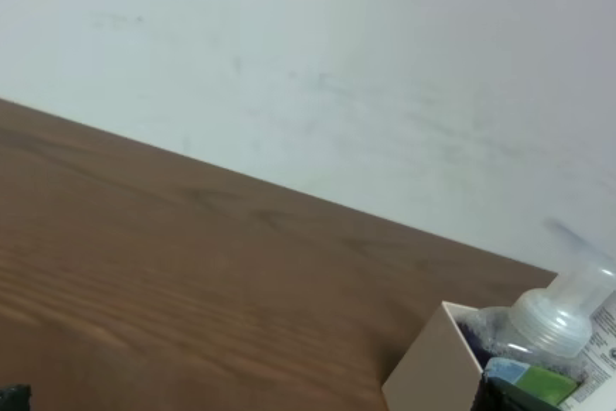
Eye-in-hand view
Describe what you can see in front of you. A brown wood-grain surface meets a pale, slightly scuffed wall, with an open light-coloured box and a clear plastic pump bottle in the lower right corner.
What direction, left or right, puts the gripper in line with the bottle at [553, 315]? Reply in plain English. Right!
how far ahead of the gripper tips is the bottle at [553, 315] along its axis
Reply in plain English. Around 5.8 in forward.
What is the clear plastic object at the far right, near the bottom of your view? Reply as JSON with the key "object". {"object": "pump bottle"}
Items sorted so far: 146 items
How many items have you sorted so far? I have sorted 146 items so far.
